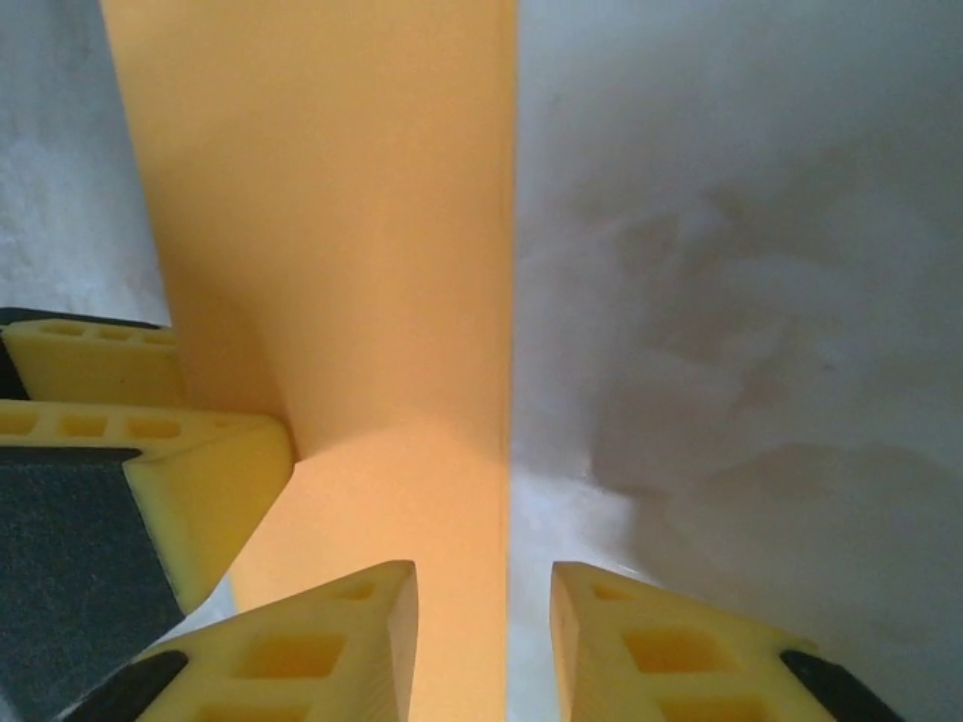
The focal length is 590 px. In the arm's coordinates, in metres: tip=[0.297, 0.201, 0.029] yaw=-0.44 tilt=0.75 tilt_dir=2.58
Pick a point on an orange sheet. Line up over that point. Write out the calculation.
Orange sheet: pixel (322, 143)
Where the gripper would land: (558, 534)
Error right in the image ~ -0.056 m
Error up in the image ~ 0.067 m
Image right, in the arm's axes = (cos(yaw), sin(yaw)) = (cos(-0.44), sin(-0.44)) = (0.905, -0.426)
Image up, in the arm's axes = (-sin(yaw), cos(yaw)) = (0.426, 0.905)
Move = error right * image right + error up * image up = -0.056 * (0.905, -0.426) + 0.067 * (0.426, 0.905) = (-0.022, 0.084) m
Target = tip + move = (0.297, 0.201) + (-0.022, 0.084) = (0.275, 0.285) m
Length of the move = sqrt((-0.022)**2 + 0.084**2) = 0.087 m
Lined up already (within 0.02 m)? 0.087 >= 0.02, so no
